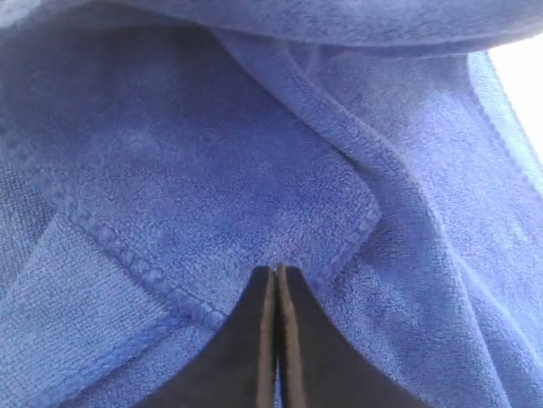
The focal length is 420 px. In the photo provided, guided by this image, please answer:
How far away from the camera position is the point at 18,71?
144 mm

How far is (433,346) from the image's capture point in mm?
171

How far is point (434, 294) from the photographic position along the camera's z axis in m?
0.17

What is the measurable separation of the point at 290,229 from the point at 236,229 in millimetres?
20

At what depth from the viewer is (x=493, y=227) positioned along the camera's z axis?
21.0cm

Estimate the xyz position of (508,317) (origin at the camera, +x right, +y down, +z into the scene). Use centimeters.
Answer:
(10.2, 4.9, 18.9)

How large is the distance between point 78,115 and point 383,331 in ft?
0.46

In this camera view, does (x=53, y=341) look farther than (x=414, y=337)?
No

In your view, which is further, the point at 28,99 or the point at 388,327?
the point at 388,327

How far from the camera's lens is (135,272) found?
0.14 m

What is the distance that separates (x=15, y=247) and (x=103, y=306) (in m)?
0.03

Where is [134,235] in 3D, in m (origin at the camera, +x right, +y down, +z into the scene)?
(-0.047, 0.011, 0.145)

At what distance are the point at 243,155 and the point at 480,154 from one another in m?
0.13

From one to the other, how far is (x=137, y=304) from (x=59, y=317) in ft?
0.07

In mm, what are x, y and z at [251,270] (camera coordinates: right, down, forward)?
(-7, 24, 156)

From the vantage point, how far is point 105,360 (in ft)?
0.43

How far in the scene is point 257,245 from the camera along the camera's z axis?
157 millimetres

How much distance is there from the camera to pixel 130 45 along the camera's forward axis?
0.16m

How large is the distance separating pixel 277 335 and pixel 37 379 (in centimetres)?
7.5

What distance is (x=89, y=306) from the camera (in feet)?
0.44
